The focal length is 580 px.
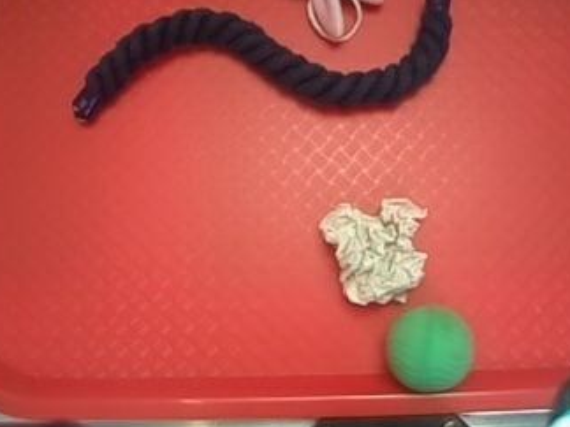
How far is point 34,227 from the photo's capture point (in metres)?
0.32

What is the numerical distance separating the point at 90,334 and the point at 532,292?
0.23 metres

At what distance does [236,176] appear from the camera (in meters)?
0.31

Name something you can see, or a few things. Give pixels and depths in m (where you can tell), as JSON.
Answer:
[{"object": "red tray", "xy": [159, 283], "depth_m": 0.307}, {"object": "dark navy rope", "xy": [280, 64]}, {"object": "white crumpled rag", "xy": [377, 252]}, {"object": "green ball", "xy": [430, 350]}]

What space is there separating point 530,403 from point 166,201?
0.698ft

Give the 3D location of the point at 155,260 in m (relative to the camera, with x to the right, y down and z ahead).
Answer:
(-0.068, 0.025, 0.309)

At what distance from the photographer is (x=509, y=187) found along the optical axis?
0.986 feet

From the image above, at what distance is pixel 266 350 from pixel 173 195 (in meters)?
0.10

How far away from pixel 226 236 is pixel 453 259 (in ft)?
0.39

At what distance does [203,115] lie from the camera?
1.048ft

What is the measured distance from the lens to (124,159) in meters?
0.32

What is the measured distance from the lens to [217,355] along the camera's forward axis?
299 millimetres

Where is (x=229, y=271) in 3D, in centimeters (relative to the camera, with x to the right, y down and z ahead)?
(-2.9, 3.0, 30.5)

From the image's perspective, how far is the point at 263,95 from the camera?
0.32 m

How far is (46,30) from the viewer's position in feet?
1.10
